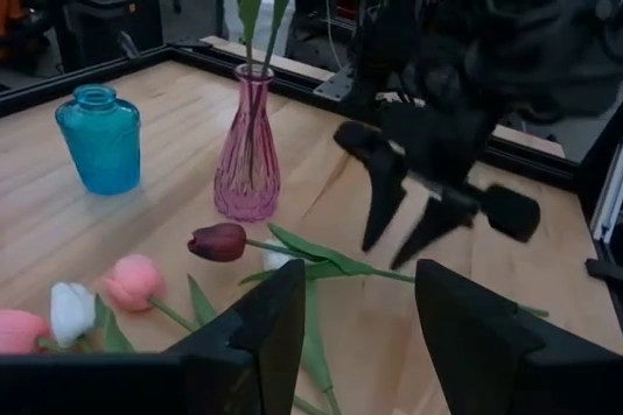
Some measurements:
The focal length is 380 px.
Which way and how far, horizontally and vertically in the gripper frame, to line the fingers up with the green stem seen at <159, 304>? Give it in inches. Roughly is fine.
6 inches to the left; 4 inches down.
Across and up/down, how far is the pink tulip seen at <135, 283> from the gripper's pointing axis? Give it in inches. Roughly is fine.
6 inches to the left; 4 inches down.
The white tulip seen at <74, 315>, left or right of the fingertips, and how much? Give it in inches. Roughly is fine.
7 inches to the left.
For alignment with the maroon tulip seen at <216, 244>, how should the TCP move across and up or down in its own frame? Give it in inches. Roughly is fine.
4 inches to the left; 3 inches down.
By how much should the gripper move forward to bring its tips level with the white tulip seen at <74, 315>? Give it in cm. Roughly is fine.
11 centimetres.
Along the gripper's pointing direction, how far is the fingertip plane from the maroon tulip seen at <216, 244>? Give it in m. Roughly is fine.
0.19 metres.
